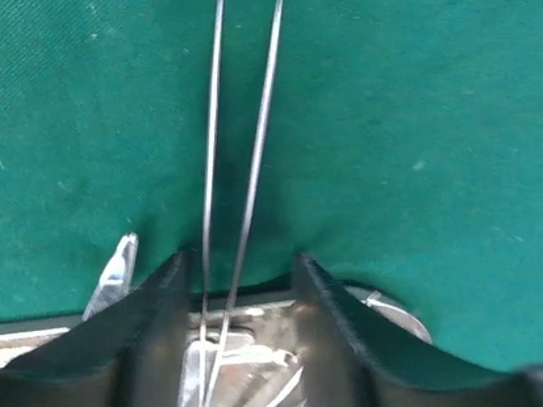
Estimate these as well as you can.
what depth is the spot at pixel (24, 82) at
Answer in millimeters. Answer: 112 millimeters
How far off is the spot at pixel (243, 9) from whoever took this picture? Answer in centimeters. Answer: 10.8 centimeters
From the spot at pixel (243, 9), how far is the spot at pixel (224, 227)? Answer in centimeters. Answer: 6.0 centimeters
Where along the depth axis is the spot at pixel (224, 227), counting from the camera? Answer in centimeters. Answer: 14.4 centimeters
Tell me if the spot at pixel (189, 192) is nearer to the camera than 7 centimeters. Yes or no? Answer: no
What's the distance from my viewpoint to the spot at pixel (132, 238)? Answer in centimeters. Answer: 14.0 centimeters
